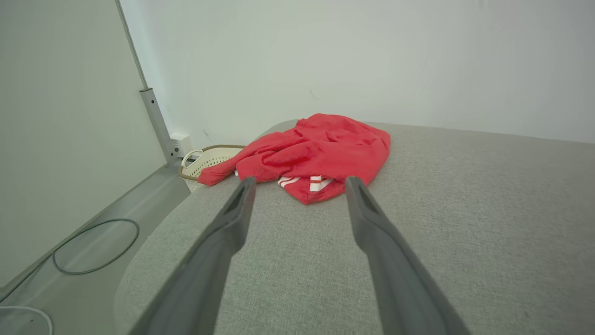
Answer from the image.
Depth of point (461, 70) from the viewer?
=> Around 52.9 centimetres.
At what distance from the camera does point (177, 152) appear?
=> Maybe 91.2 centimetres.
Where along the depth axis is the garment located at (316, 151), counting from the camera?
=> Looks like 29.2 centimetres.
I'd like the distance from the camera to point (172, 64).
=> Somewhere near 79.4 centimetres.
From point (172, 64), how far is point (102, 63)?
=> It comes to 21.2 centimetres.
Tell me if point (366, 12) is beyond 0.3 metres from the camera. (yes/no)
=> Yes
